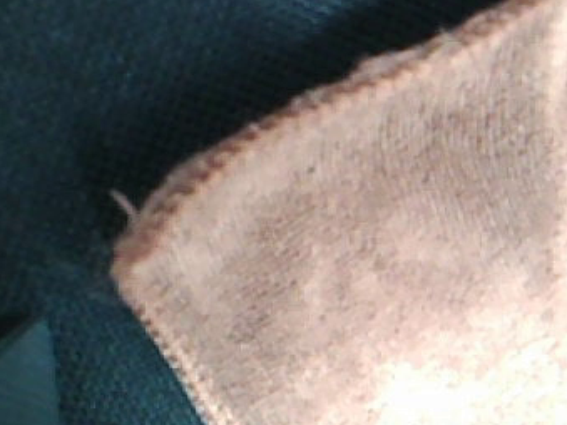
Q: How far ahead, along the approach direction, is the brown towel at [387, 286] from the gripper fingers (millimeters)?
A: 15 millimeters
